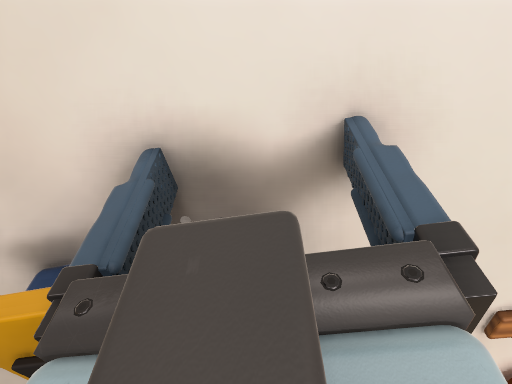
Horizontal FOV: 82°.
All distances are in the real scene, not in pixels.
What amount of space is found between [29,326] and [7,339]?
21 millimetres

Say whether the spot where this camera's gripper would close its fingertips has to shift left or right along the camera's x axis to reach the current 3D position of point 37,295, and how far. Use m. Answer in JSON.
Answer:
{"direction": "left", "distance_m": 0.100}

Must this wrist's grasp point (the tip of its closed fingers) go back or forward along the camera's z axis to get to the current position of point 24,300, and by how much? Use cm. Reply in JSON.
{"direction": "back", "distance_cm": 2.1}

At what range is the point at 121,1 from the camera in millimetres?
112

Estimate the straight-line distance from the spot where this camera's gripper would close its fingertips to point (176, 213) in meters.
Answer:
0.064

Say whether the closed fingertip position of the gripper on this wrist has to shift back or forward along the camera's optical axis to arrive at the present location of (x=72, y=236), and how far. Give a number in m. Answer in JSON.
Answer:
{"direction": "forward", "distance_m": 0.039}

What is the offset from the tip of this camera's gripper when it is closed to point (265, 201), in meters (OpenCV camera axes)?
(0.007, 0.025, 0.021)

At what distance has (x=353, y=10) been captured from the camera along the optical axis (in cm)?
11.5

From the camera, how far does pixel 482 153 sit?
0.158 metres

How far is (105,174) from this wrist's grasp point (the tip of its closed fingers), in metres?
0.083

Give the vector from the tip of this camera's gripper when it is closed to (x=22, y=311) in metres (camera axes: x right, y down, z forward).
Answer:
(-0.103, 0.072, -0.026)

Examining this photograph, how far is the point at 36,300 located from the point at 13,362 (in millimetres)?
60

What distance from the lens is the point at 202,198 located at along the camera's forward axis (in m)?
0.176

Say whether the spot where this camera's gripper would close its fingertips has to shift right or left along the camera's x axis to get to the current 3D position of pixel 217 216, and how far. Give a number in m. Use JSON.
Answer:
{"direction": "left", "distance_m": 0.023}

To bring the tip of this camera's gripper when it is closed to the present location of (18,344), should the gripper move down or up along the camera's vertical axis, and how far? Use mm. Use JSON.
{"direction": "down", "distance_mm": 95}

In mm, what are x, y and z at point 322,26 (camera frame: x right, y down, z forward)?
(27, -66, 118)

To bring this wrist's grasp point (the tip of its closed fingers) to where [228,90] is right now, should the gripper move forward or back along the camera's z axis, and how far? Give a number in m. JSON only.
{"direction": "back", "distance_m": 0.023}

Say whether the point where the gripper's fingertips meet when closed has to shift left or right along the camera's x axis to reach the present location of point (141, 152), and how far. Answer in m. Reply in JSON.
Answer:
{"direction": "left", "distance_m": 0.059}

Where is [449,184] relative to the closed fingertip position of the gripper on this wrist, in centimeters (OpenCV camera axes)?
(11.3, 1.5, 1.4)
